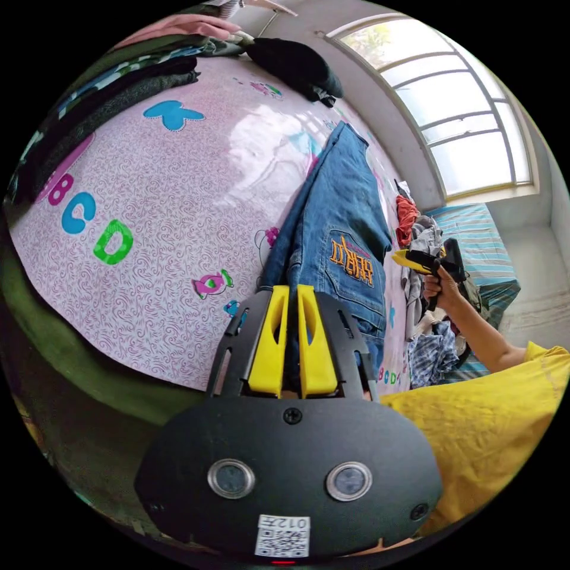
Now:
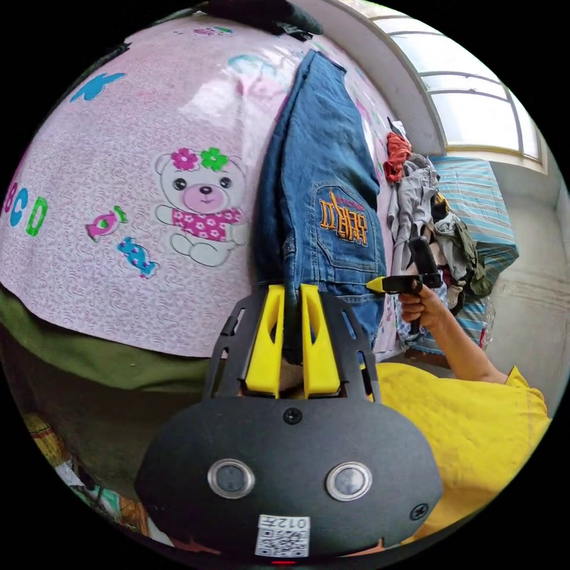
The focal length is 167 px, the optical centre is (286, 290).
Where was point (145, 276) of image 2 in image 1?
hidden
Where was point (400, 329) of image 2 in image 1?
[414, 380]
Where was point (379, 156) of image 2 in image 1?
[391, 222]
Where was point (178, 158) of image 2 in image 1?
[270, 237]
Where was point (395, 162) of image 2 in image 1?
[406, 228]
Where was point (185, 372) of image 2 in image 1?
hidden
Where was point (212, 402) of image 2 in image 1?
on the gripper
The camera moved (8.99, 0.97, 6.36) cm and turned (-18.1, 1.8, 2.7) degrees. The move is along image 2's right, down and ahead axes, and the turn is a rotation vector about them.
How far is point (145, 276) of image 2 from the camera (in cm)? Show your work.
In image 1: hidden, so can't triangulate
Estimated depth: about 13.4 cm
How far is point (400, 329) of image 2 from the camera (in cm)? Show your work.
In image 1: (414, 380)
Lens distortion: too large to triangulate
Estimated depth: about 78.0 cm
